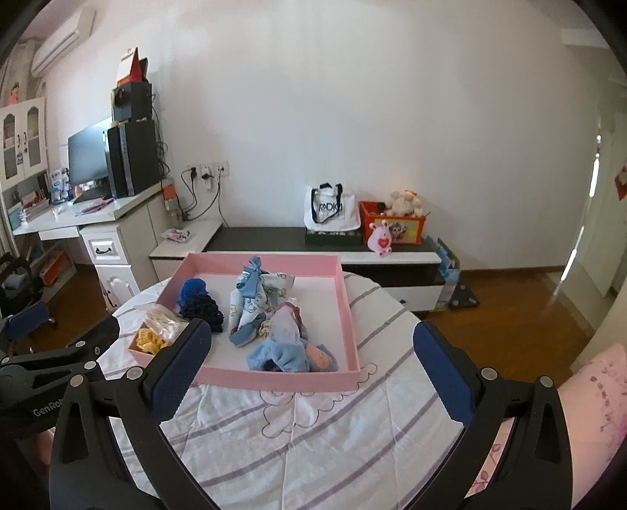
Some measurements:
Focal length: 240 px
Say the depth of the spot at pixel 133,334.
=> About 12.1 in
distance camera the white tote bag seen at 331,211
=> About 49.9 in
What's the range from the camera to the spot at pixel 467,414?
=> About 2.1 in
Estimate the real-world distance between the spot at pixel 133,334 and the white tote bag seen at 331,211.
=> About 43.4 in
